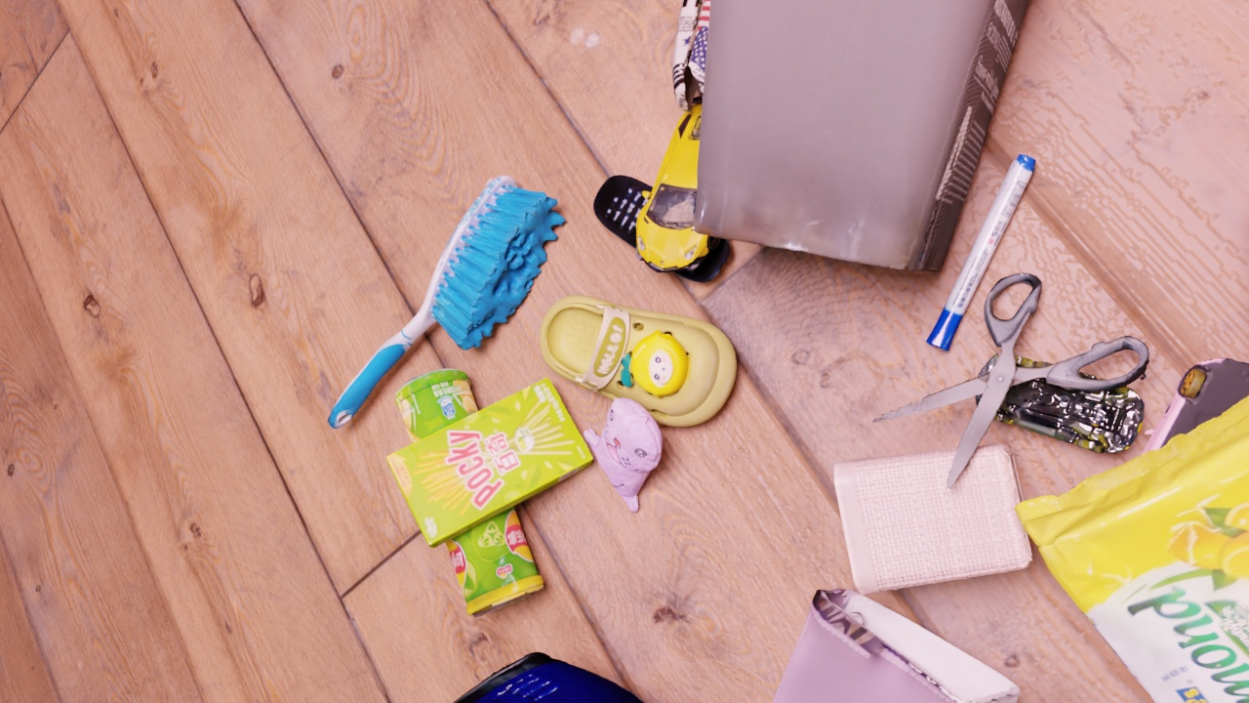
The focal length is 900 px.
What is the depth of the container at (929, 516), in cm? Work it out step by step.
Endpoints: (842, 528), (1020, 500)
Real span ≈ 12.3 cm
Apparent span = √((1020 - 842)² + (528 - 500)²) = 180 px
Depth = focal length × real span / apparent span = 900 × 12.3 / 180 = 61.5 cm
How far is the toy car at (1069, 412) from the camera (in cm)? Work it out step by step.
Endpoints: (999, 411), (1143, 421)
Real span ≈ 9.8 cm
Apparent span = √((1143 - 999)² + (421 - 411)²) = 144 px
Depth = focal length × real span / apparent span = 900 × 9.8 / 144 = 61.2 cm
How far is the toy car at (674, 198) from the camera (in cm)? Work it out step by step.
Endpoints: (680, 117), (701, 260)
Real span ≈ 11.5 cm
Apparent span = √((701 - 680)² + (260 - 117)²) = 145 px
Depth = focal length × real span / apparent span = 900 × 11.5 / 145 = 71.4 cm
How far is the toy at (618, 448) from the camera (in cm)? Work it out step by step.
Endpoints: (584, 431), (638, 509)
Real span ≈ 7.9 cm
Apparent span = √((638 - 584)² + (509 - 431)²) = 95 px
Depth = focal length × real span / apparent span = 900 × 7.9 / 95 = 74.8 cm
